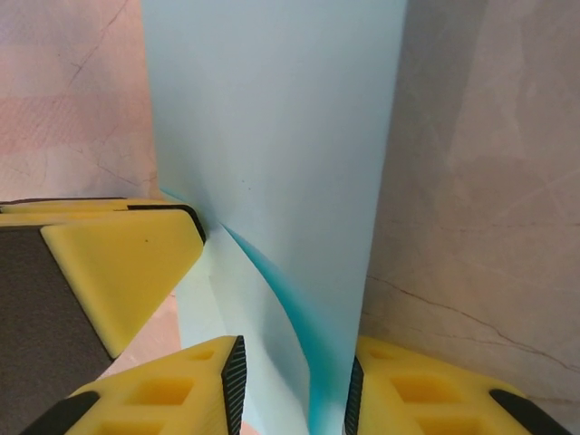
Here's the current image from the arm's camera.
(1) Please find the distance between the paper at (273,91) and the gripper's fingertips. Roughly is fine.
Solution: around 0.07 m
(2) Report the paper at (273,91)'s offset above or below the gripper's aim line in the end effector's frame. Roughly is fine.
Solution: up by 0.06 m
